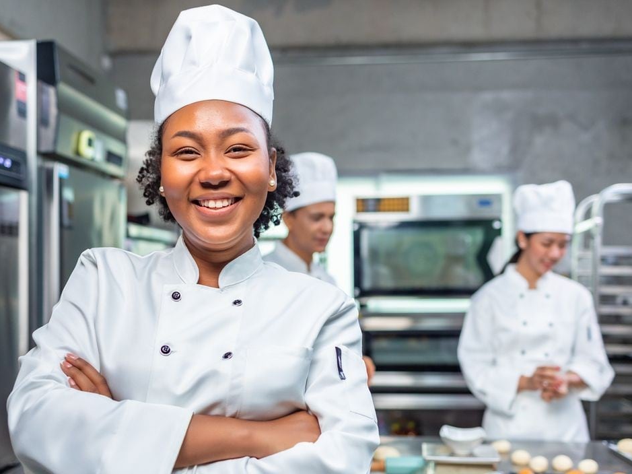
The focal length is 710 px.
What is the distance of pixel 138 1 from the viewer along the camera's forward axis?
5067 mm

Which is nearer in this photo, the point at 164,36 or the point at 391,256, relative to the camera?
the point at 391,256

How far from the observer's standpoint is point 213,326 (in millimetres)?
1088

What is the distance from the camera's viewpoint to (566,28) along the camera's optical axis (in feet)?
16.2

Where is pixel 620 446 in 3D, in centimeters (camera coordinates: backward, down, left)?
(-227, 66, -96)

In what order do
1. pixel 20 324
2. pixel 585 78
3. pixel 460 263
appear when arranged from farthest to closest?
pixel 585 78
pixel 460 263
pixel 20 324

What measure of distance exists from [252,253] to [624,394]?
312 centimetres

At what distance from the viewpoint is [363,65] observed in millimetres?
5019

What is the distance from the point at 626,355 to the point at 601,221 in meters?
0.71

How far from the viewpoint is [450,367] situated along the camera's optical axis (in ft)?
13.5

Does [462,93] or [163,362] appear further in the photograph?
[462,93]

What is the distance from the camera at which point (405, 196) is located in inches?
166

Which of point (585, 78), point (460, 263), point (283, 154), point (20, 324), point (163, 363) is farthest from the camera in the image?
point (585, 78)

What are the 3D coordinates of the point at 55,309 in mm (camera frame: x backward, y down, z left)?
(-1103, 114, 410)

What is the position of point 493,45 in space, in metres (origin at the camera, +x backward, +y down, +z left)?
(-4.99, -1.33, -1.24)

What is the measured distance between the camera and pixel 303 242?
8.64 feet

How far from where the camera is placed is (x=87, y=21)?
15.5ft

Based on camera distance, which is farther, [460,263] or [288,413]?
[460,263]

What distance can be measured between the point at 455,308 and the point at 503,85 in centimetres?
174

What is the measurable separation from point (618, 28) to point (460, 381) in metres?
2.71

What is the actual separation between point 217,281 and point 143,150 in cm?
297

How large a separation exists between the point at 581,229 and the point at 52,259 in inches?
117

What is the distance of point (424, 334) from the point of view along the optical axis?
13.5 ft
